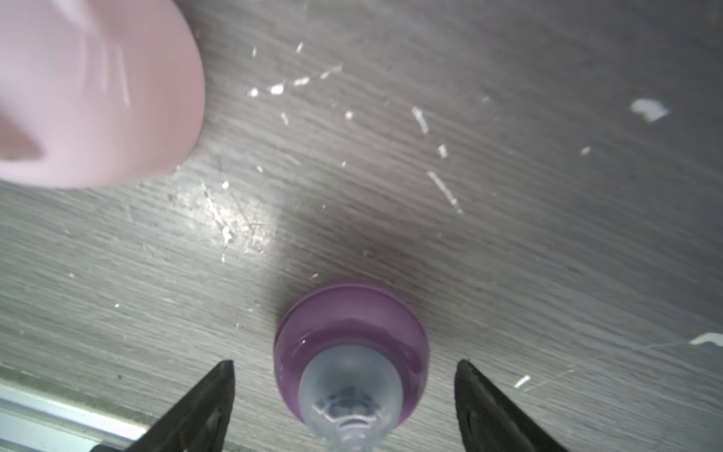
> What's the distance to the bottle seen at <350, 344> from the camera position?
3.5 inches
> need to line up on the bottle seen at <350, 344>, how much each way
0.0 inches right; 0.5 inches up
